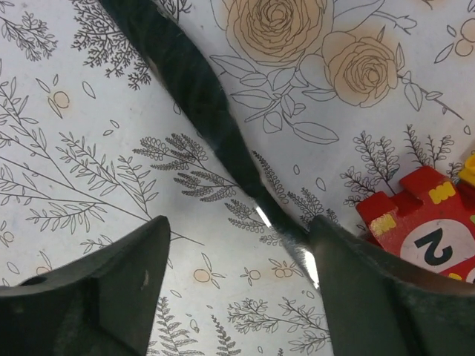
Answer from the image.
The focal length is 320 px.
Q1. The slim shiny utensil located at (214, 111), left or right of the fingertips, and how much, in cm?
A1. Around 1.1 centimetres left.

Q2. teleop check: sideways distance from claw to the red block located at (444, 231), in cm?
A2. 8.4 centimetres right, approximately.

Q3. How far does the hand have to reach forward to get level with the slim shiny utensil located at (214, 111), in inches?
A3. 1.1 inches along the approach axis.

